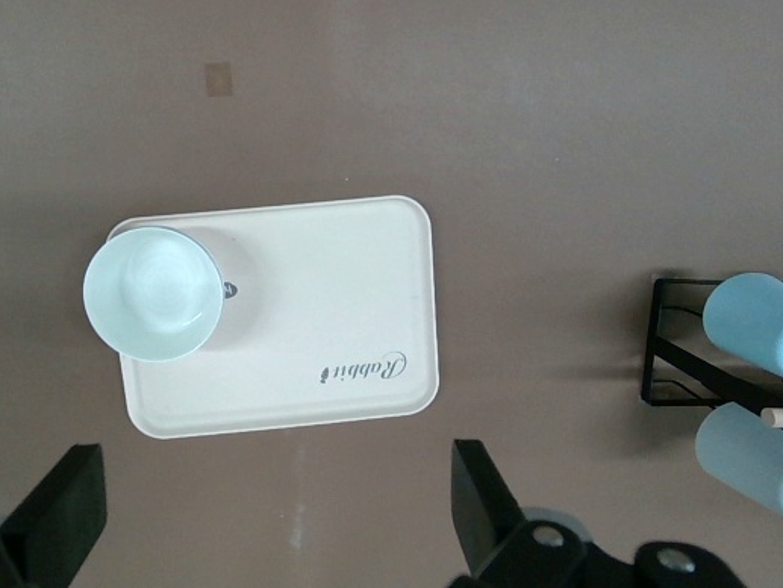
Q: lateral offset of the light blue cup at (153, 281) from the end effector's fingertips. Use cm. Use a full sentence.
Measured sideways from the fingers, the position of the light blue cup at (153, 281) is 14.4 centimetres to the left.
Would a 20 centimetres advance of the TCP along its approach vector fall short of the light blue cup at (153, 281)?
Yes
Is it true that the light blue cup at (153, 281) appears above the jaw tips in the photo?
Yes.
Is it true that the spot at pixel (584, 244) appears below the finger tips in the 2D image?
No.
